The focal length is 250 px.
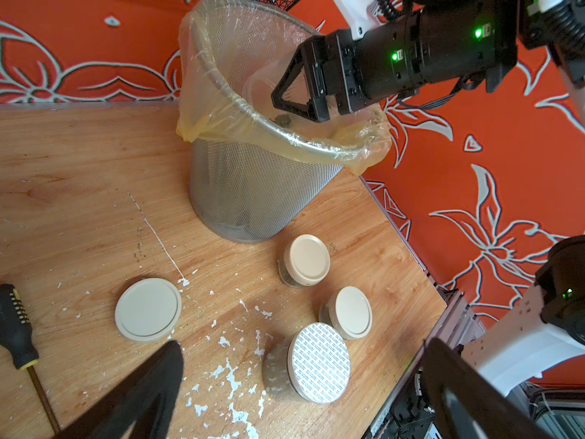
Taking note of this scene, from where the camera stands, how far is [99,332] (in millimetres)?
334

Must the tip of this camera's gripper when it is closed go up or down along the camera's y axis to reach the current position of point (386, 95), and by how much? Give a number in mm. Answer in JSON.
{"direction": "up", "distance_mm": 160}

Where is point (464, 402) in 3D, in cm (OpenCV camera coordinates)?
(5.1, 5.0, 7.2)

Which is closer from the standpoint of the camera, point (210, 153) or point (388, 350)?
point (210, 153)

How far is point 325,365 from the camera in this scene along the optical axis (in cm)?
31.5

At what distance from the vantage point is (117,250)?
1.259 ft

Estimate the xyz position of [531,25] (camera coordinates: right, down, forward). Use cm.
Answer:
(17.2, -13.0, 16.6)

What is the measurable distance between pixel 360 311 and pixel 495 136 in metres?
0.487

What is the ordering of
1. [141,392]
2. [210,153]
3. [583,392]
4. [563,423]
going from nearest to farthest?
1. [141,392]
2. [210,153]
3. [583,392]
4. [563,423]

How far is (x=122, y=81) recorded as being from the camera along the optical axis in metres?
0.490

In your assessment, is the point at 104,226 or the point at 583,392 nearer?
the point at 104,226

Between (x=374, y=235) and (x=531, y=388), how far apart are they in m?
0.549

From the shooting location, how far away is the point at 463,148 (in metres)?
0.592

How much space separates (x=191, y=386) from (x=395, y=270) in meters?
0.501

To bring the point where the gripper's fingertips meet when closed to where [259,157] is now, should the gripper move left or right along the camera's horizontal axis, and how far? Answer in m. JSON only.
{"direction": "left", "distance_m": 0.042}

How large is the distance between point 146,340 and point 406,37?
0.436 meters

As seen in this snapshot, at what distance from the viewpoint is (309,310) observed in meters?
0.474

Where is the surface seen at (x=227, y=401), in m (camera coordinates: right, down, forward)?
(-0.090, 0.240, 0.357)

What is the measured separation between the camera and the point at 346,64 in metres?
0.229

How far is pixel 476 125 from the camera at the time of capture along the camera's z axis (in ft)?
1.835

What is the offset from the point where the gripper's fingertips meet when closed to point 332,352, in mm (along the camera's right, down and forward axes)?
(51, 116, 230)

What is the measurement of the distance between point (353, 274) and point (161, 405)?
511mm

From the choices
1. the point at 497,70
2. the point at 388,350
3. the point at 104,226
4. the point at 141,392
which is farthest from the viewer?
the point at 388,350

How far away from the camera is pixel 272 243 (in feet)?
1.667

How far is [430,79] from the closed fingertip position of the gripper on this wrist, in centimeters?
22.6

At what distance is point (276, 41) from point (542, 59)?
514 mm

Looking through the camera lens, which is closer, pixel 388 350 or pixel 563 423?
pixel 388 350
